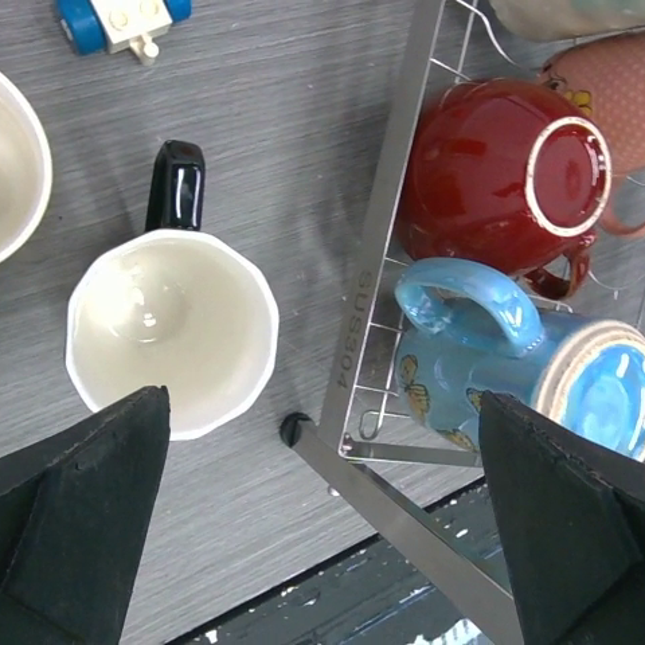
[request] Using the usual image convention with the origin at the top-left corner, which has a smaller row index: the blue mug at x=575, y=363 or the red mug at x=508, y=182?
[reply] the red mug
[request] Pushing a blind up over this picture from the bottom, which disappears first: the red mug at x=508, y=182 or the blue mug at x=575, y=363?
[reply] the blue mug
